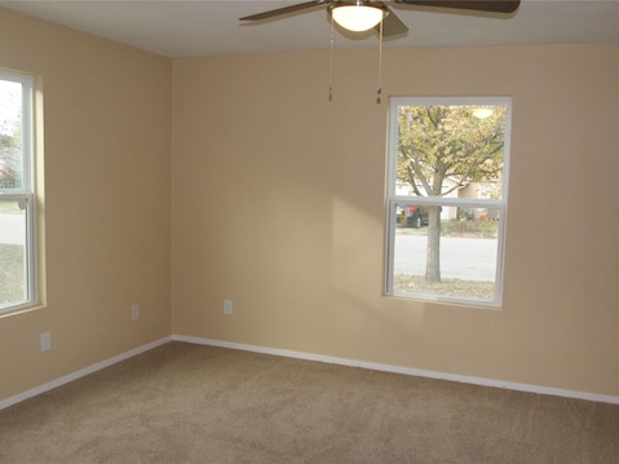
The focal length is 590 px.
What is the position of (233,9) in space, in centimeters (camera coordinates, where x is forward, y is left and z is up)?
(327, 42, 122)

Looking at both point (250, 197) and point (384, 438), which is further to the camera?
point (250, 197)

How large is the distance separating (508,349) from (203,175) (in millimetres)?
2698

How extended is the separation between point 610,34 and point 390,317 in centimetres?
234

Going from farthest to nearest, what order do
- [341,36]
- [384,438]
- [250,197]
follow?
[250,197] → [341,36] → [384,438]

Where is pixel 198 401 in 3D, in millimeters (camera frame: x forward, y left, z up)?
(3763, 700, -1067)

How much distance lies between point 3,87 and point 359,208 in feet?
8.04

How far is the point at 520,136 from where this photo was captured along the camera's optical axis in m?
3.96

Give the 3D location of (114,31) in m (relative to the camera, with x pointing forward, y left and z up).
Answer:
(3.92, 1.28, 1.31)

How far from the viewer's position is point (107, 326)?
4.39 metres

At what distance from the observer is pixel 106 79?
4.21m

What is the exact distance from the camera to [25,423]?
3.38 metres

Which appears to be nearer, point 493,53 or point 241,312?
point 493,53

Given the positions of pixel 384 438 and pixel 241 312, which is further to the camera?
pixel 241 312

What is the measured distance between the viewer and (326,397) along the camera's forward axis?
387 cm

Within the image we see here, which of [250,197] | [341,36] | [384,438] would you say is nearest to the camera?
[384,438]

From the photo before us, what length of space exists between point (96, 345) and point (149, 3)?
2.40 m

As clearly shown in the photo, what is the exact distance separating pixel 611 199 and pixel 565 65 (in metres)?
0.93

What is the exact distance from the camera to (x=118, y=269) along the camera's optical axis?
4.46 metres

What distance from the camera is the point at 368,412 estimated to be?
11.9 feet

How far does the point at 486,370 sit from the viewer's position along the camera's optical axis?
164 inches

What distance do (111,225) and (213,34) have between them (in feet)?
5.11

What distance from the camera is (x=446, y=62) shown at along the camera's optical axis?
410 centimetres
